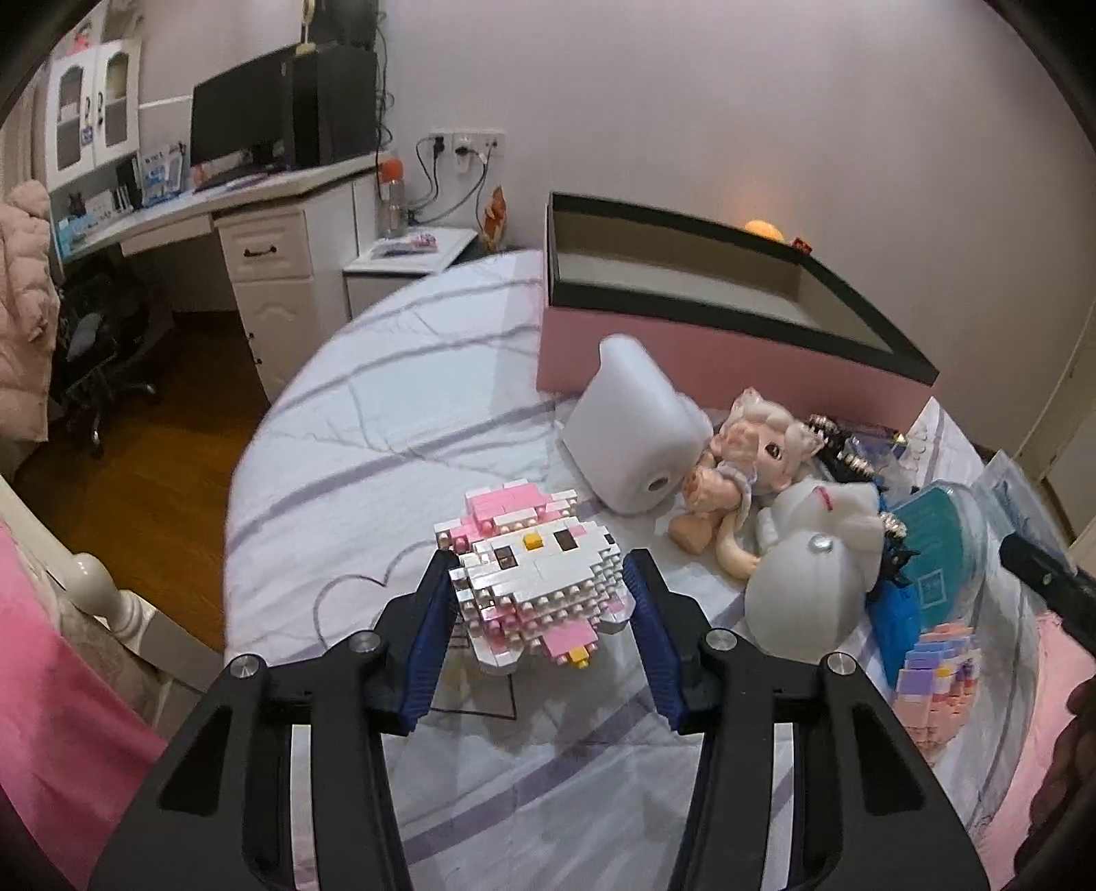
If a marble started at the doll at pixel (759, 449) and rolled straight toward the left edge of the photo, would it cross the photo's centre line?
yes
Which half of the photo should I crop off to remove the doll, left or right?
right
